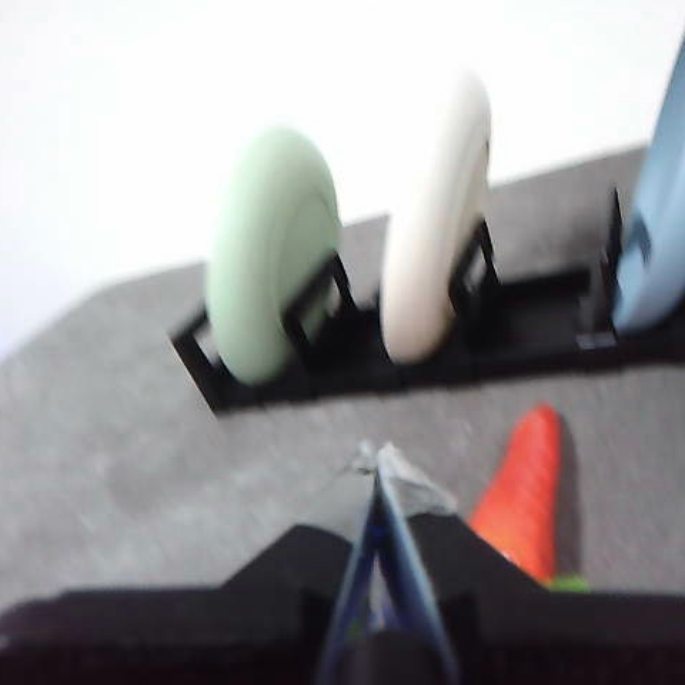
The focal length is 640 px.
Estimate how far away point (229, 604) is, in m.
0.056
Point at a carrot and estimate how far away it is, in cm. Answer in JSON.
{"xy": [514, 514], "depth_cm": 28.5}
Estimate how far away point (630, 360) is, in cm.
39.5
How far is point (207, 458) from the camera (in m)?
0.491
